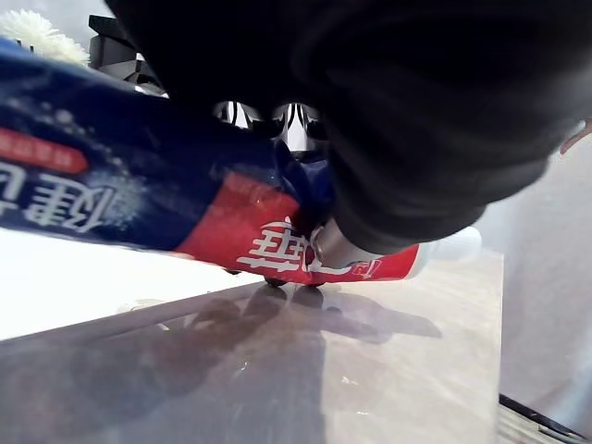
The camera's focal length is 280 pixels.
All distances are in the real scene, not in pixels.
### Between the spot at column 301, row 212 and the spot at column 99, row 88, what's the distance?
I'd say 8.8 cm.

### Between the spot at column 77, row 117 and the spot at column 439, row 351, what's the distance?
I'd say 17.3 cm.

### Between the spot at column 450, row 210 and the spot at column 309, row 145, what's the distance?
I'd say 8.3 cm.

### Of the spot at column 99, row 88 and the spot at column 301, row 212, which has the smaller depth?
I'd say the spot at column 99, row 88.

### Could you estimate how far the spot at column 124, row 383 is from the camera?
Roughly 12.5 cm.

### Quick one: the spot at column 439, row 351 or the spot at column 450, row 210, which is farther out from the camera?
The spot at column 439, row 351, I'd say.

